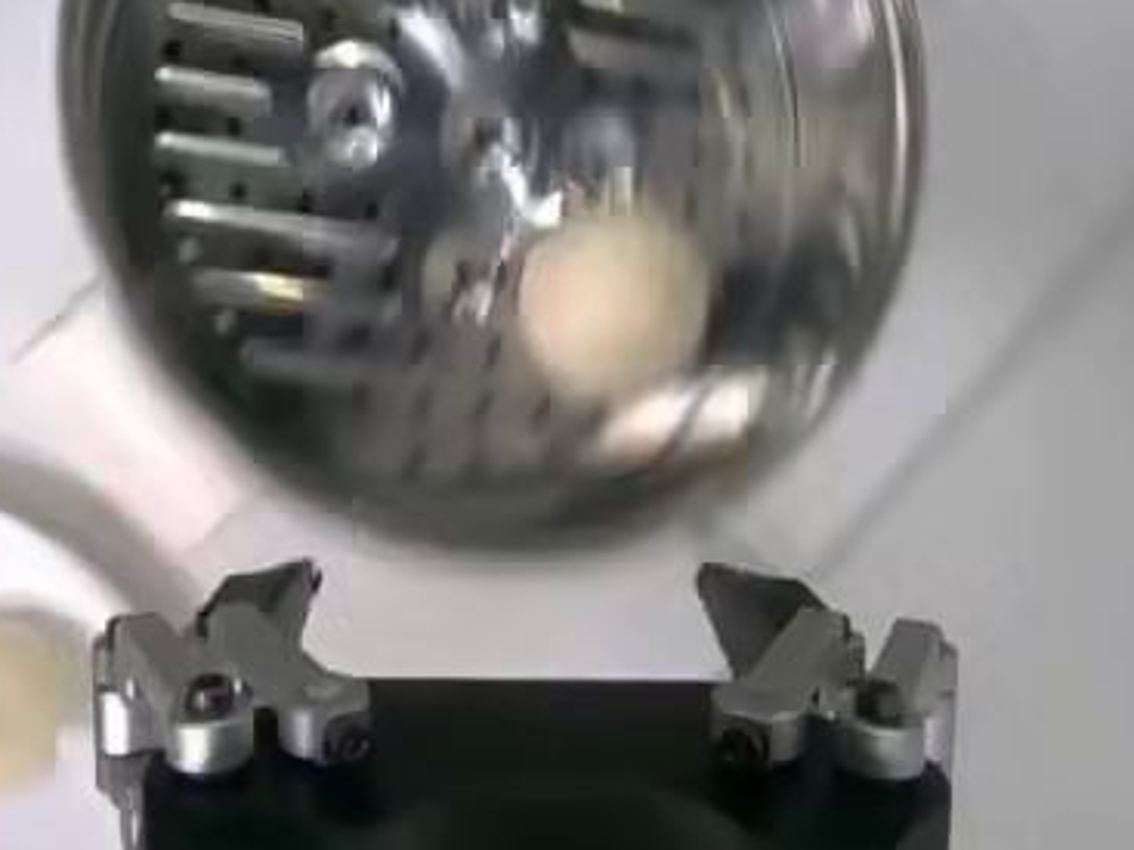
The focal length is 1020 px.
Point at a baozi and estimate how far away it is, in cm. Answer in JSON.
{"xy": [613, 298], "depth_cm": 40.5}
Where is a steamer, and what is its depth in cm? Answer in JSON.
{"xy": [270, 143], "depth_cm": 38.4}
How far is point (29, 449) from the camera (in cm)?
49.0
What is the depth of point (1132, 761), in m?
0.68
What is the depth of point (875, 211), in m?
0.37
